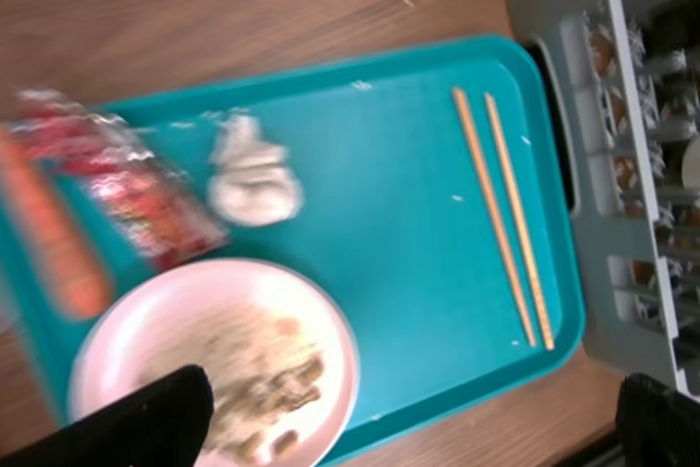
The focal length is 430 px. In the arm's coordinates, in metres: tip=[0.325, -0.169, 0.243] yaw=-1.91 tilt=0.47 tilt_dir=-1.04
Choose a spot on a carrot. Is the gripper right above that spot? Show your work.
Carrot: at (67, 265)
Spot straight below the gripper: (312, 249)
Error right in the picture ≈ -0.152 m
Error up in the picture ≈ -0.003 m
Picture right, in the arm's axes = (cos(yaw), sin(yaw)) = (cos(-1.91), sin(-1.91)) = (-0.333, -0.943)
Picture up, in the arm's axes = (-sin(yaw), cos(yaw)) = (0.943, -0.333)
Move = error right × picture right + error up × picture up = -0.152 × (-0.333, -0.943) + (-0.003) × (0.943, -0.333) = (0.048, 0.144) m
Target = tip + move = (0.325, -0.169) + (0.048, 0.144) = (0.373, -0.025) m
Length of the move = √(0.048² + 0.144²) = 0.152 m
Lined up (within 0.02 m)? 0.152 ≥ 0.02, so no
